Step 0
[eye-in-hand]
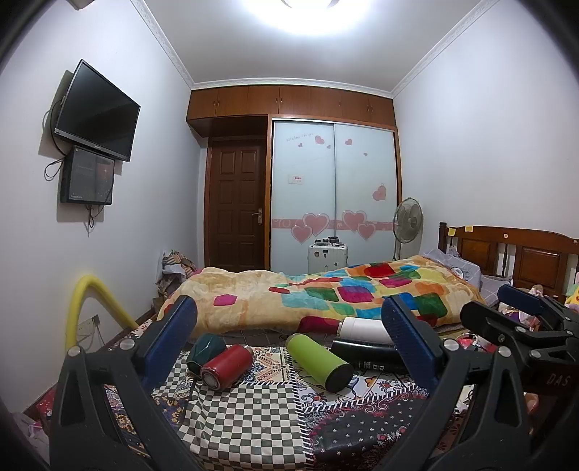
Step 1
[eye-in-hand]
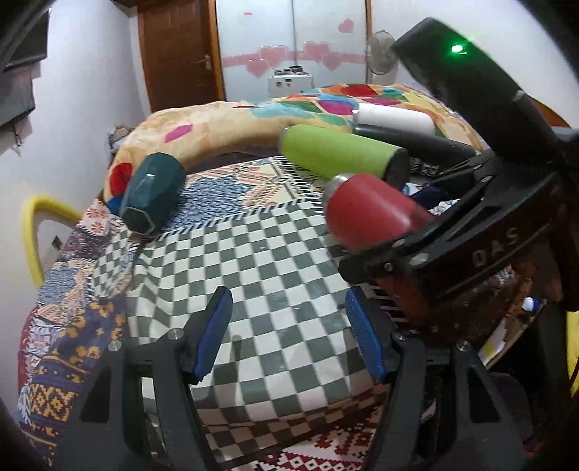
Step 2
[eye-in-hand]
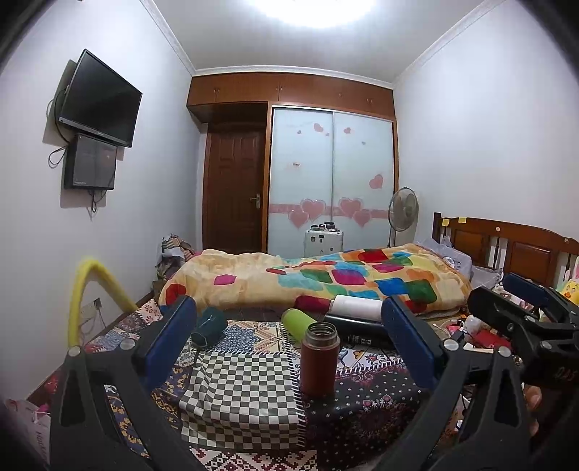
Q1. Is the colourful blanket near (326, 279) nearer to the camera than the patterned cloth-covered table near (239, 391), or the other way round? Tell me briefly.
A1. The patterned cloth-covered table.

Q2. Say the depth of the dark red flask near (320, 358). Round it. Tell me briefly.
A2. The depth is 28cm.

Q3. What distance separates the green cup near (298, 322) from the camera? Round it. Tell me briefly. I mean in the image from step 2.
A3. 47cm from the camera.

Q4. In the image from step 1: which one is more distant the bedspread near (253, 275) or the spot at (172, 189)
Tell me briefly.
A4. Farther: the spot at (172, 189)

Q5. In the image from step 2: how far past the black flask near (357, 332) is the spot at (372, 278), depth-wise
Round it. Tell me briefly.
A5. The gap is 59cm.

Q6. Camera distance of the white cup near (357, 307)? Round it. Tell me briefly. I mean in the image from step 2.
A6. Depth: 51cm.

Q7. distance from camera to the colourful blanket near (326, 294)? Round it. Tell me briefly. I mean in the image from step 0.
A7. It's about 94cm away.

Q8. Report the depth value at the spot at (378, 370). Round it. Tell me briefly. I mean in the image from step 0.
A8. 38cm or so.

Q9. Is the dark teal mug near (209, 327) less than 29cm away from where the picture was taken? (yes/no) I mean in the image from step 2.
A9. No

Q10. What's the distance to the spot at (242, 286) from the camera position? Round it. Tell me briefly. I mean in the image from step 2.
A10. The depth is 80cm.

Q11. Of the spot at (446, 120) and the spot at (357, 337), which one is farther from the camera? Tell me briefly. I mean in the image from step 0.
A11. The spot at (446, 120) is deeper.

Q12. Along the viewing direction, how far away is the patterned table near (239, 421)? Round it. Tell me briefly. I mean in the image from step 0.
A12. 25cm from the camera.

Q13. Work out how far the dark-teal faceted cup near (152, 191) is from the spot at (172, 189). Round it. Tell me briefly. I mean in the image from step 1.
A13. 3cm

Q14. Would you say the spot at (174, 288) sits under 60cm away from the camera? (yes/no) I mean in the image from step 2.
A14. No

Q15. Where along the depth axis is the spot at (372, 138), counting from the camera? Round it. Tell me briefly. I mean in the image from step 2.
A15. 232cm, roughly.

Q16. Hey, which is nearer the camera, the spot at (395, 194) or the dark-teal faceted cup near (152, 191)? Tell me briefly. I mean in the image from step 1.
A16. Looks like the spot at (395, 194).

